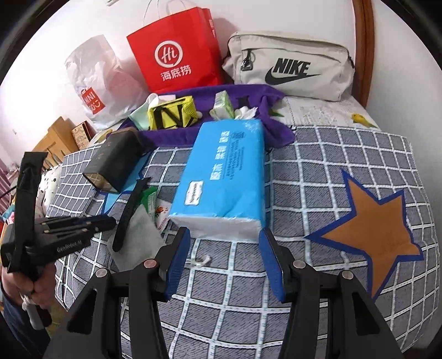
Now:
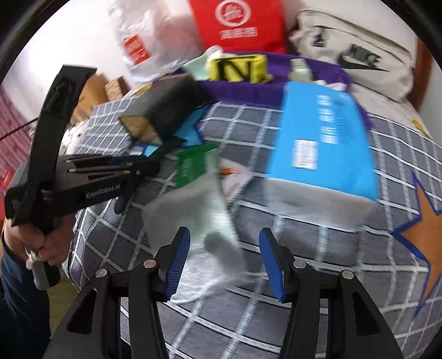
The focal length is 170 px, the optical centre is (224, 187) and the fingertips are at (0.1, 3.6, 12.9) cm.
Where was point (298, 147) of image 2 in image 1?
[190, 189]
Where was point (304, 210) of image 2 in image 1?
[208, 232]
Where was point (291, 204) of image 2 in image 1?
[196, 229]
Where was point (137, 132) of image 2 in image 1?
[99, 183]
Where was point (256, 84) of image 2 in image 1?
[183, 128]
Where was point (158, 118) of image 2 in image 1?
[112, 170]
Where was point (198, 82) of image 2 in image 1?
[140, 133]
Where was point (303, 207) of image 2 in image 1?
[205, 231]
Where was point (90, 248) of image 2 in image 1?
[77, 279]
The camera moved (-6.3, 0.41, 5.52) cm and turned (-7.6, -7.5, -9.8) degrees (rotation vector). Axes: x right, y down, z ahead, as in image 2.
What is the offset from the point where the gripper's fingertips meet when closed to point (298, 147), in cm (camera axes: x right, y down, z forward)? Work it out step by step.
In image 1: (190, 189)
Lens distortion: small
With the camera's turn undone = (190, 189) rotated by (7.6, 7.5, 9.8) degrees = (214, 163)
Disparity in x = 214 - 298 = -84 px
Pixels from centre = 214 - 224 = -10 px
Depth = (focal length · move right - pixels from centre · move ahead) / disparity = (170 · (-6.3) - (-10) · 5.52) / (-84) = (-1071 - (-55.2)) / (-84) = -1015.8 / (-84) = 12.1 cm
Right of the camera ≈ 5.7 cm
Down from the camera ≈ -3.1 cm
Offset = (right, down, depth) - fingertips = (5.7, -3.1, 12.1) - (0.1, 3.6, 12.9) = (5.6, -6.7, -0.8) cm
Between the fingers? no
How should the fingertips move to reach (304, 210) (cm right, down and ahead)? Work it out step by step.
In image 1: (208, 232)
Lens distortion: too large to triangulate
Estimated depth ≈ 12.5 cm
Right of the camera ≈ 6.4 cm
Down from the camera ≈ 1.8 cm
Offset = (right, down, depth) - fingertips = (6.4, 1.8, 12.5) - (0.1, 3.6, 12.9) = (6.3, -1.8, -0.4) cm
Between the fingers? no
